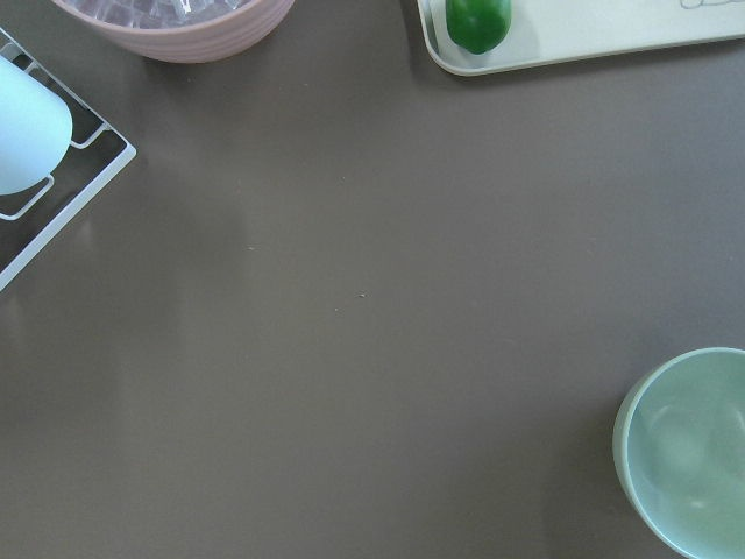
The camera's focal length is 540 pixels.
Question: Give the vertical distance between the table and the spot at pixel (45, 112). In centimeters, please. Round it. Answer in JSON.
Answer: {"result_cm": 10}

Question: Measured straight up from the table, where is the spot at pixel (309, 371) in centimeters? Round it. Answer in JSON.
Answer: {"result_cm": 0}

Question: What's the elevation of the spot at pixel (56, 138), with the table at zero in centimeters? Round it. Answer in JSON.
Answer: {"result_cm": 9}

